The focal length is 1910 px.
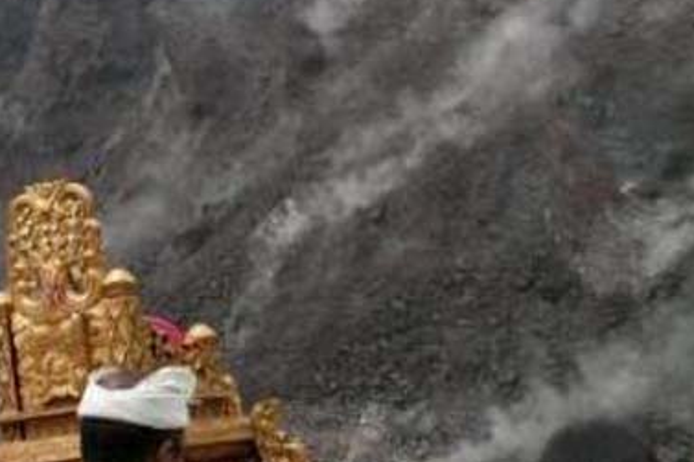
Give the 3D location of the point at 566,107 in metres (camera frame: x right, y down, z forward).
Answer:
(6.05, -3.41, 52.55)

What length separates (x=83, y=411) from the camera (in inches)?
130

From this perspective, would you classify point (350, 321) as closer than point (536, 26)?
Yes

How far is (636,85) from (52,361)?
161 feet

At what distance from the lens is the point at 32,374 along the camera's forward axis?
15.4 feet

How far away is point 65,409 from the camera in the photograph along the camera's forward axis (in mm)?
4579

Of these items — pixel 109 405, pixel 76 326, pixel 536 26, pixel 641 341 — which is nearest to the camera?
pixel 109 405

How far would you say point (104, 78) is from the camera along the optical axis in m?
68.4

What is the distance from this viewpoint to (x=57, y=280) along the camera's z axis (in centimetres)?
480

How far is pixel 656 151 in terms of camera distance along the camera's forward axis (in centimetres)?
5123

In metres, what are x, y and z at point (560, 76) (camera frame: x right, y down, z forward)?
(6.09, -4.41, 54.25)

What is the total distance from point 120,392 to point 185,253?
53749 mm

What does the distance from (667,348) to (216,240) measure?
15958 millimetres

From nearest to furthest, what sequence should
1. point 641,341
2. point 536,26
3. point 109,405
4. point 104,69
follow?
point 109,405, point 641,341, point 536,26, point 104,69

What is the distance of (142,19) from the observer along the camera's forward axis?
6887 centimetres

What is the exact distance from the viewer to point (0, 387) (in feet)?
15.6

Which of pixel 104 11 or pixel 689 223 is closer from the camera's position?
pixel 689 223

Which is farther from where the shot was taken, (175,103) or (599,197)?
(175,103)

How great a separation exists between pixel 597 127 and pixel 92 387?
1942 inches

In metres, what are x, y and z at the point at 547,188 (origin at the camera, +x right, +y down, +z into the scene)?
(5.31, -1.12, 50.44)

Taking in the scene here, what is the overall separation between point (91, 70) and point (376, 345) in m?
25.0

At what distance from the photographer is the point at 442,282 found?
48.4 metres

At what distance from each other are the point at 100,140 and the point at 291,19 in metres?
8.23
